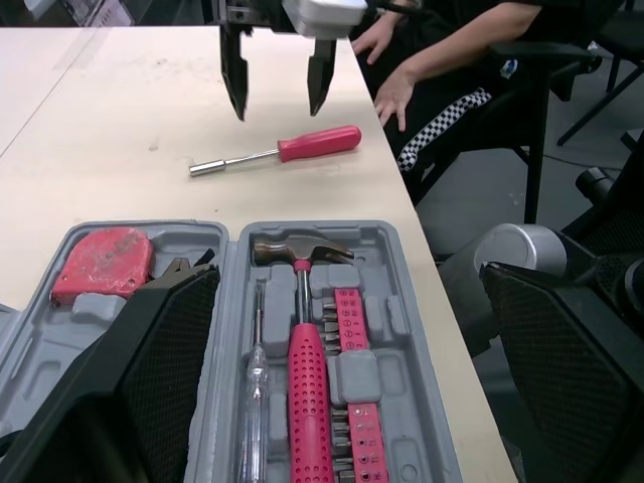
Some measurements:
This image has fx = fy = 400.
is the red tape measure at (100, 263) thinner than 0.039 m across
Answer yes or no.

No

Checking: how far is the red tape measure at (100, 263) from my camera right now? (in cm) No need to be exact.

27 cm

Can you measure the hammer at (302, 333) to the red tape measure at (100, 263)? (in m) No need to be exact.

0.15 m

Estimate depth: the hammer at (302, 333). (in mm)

239 mm

